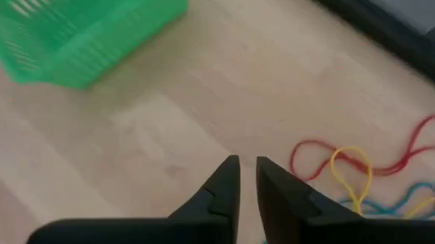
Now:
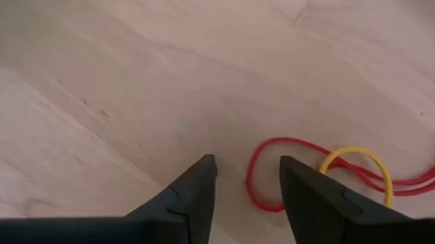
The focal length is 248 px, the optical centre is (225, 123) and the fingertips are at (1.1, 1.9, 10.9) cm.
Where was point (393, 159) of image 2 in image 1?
[374, 154]
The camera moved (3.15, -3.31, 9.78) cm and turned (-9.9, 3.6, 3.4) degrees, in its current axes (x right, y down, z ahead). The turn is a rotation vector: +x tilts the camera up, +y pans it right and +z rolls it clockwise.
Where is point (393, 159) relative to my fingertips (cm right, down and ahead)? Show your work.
Match in image 1: (374, 154)
Lens distortion: small
Corrected for the turn = (374, 154) rotated by (9.9, -3.6, -3.4) degrees = (353, 103)
Parallax in y = 103 − 159 = -56 px
Pixels from centre = 103 − 123 = -20 px
Depth = (focal length × move down − pixels from centre × move ahead) ÷ parallax = (248 × (-3.31) − (-20) × 9.78) ÷ (-56) = (-820.88 − (-195.6)) ÷ (-56) = -625.28 ÷ (-56) = 11.2 cm
Right of the camera = (x − centre x) × depth ÷ focal length = (393 − 225) × 11.2 ÷ 248 = 7.6 cm
Down from the camera = (y − centre y) × depth ÷ focal length = (159 − 123) × 11.2 ÷ 248 = 1.6 cm
Offset = (right, down, depth) − fingertips = (7.6, 1.6, 11.2) − (1.1, 1.9, 10.9) = (6.5, -0.3, 0.3) cm
Would the fingertips close on that exact spot? no
